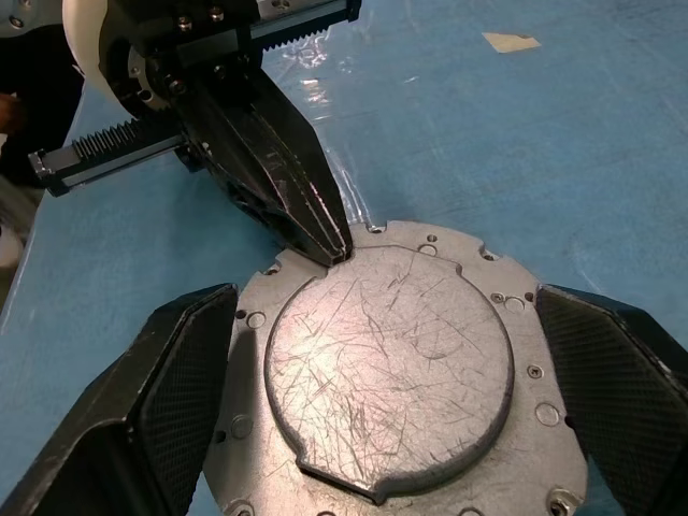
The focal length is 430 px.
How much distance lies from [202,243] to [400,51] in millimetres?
176

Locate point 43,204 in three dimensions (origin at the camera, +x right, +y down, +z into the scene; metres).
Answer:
(-0.158, -0.031, 0.227)

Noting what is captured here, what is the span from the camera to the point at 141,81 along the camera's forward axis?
140 mm

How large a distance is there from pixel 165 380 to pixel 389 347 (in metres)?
0.045

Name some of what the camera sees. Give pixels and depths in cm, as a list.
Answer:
- lid (389, 360): 8.9 cm

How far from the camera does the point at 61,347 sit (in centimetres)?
17.0

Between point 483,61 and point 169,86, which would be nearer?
point 169,86

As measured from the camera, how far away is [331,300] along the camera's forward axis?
0.101 meters

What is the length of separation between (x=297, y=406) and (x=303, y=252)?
43 millimetres

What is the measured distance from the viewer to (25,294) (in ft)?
0.623

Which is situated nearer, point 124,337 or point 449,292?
point 449,292

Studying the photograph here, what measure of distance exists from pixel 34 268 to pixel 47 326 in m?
0.039

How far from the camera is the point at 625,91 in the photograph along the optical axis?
21.3cm

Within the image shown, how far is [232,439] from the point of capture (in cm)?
8.3

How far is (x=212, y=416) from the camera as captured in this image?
8.3 centimetres

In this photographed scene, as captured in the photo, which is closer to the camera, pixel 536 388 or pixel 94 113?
pixel 536 388

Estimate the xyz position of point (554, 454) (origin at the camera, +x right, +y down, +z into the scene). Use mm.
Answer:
(40, 35, 78)

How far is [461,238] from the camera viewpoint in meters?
0.111
